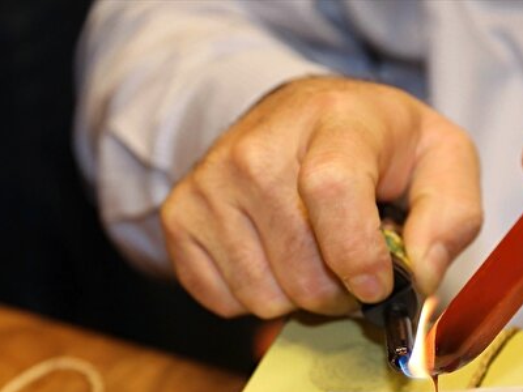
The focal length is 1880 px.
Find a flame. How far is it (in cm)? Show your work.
Position in the image: (422, 343)
Opposite edges: (416, 376), (430, 295)
Size in pixels = √((430 - 416)² + (376 - 295)²) = 82 px
Physical size ≈ 2.8 cm
Distance from the camera = focal length · physical size / size in pixels = 1880 · 2.8 / 82 = 64.2 cm
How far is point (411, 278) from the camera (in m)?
0.69
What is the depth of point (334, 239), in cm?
66.5
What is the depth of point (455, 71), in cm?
84.9
